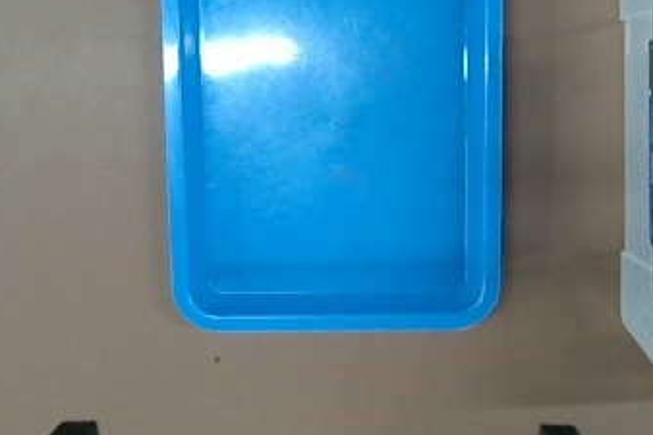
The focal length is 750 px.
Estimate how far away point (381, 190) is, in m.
0.621
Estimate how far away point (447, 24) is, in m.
0.607
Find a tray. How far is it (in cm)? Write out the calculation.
Position in the image: (329, 120)
Edge pixels: (165, 118), (503, 118)
Size in the image = 503 - 165 = 338 px
Actual size ≈ 26.6 cm
Depth = focal length · actual size / size in the image = 750 · 26.6 / 338 = 59.0 cm
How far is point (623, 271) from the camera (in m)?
0.631
